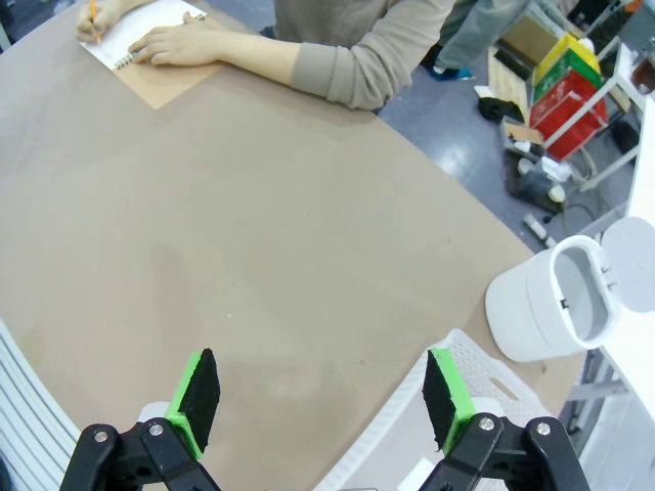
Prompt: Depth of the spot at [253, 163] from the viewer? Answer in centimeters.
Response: 47.7cm.

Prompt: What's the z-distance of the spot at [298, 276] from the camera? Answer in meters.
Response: 0.439m.

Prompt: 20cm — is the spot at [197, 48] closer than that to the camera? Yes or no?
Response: No.

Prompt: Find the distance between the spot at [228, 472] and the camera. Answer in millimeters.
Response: 348mm.

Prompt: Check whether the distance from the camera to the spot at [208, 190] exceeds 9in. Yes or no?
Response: Yes.

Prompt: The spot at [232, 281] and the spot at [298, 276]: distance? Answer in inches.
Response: 3.0in.

